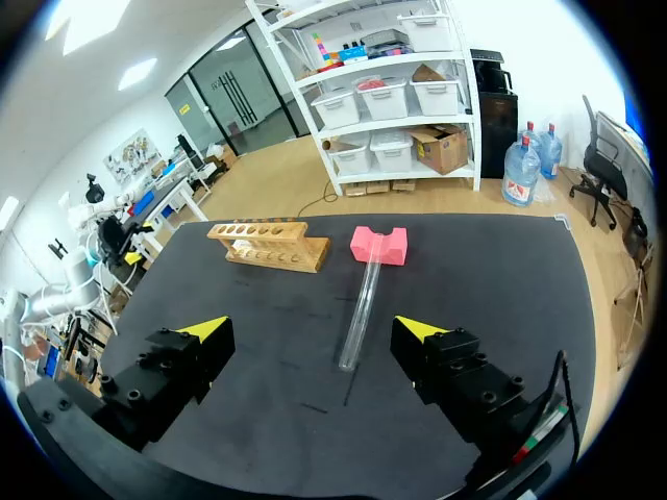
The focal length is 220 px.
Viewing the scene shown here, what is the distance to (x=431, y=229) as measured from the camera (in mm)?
338

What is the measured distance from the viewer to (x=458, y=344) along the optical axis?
0.202 feet

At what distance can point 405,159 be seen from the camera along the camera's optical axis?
1375 millimetres

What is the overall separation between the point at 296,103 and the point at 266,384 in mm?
3626

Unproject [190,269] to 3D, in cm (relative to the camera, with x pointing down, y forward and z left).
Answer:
(7.3, 52.6, 35.2)

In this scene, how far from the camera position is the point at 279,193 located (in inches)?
90.63

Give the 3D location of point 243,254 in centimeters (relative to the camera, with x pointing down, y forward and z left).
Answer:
(2.6, 45.2, 16.2)

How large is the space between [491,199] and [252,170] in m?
3.075

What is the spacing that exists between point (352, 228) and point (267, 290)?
19.3 centimetres

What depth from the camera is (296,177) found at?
2.393m

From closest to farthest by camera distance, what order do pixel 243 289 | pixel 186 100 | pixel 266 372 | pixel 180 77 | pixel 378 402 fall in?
pixel 378 402 < pixel 266 372 < pixel 243 289 < pixel 180 77 < pixel 186 100

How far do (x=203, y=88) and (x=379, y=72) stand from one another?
11.865ft

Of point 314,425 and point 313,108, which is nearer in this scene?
point 314,425

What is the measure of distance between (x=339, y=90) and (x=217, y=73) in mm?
3022

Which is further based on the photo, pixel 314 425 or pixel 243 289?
pixel 243 289

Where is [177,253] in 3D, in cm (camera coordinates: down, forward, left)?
(3.6, 62.0, 46.7)

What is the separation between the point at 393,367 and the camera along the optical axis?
22.2 centimetres

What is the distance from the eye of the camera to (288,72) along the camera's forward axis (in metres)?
1.124

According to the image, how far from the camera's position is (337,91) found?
1371 millimetres

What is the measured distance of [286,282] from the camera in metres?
0.376

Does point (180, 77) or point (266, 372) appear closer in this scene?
point (266, 372)

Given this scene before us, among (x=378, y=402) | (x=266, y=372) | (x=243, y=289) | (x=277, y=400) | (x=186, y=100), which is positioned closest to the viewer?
(x=378, y=402)

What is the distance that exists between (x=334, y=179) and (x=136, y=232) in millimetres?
1514
